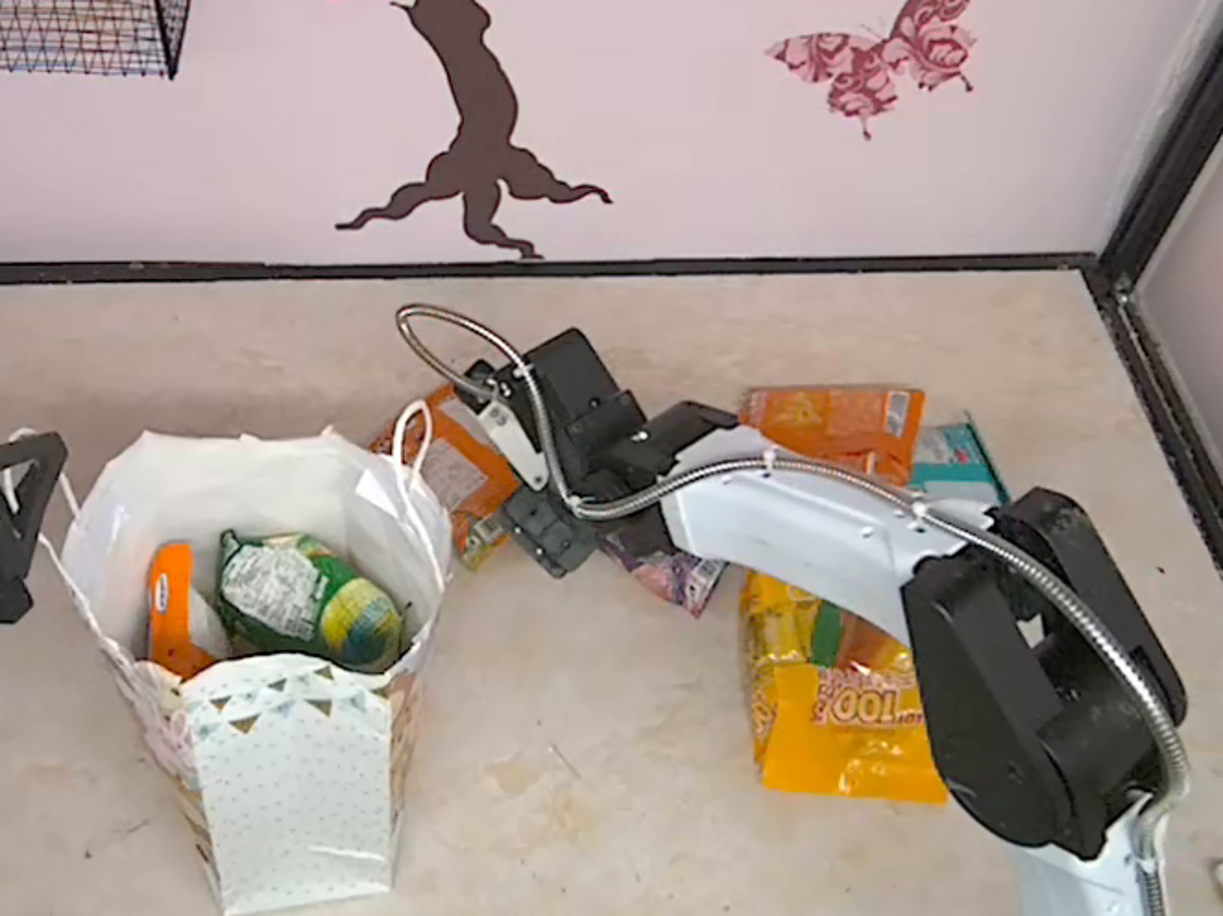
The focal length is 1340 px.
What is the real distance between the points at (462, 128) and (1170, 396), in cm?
68.3
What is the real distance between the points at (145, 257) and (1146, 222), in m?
0.92
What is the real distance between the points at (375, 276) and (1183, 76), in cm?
71.9
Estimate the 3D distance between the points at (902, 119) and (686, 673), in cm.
54.2
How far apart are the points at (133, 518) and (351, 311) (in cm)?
45.0
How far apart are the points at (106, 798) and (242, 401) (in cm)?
35.9
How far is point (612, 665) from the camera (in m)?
0.98
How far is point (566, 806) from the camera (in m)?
0.92
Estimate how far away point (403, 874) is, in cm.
87.9
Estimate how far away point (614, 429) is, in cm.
79.6
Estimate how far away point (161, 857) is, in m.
0.89
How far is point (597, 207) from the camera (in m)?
1.24
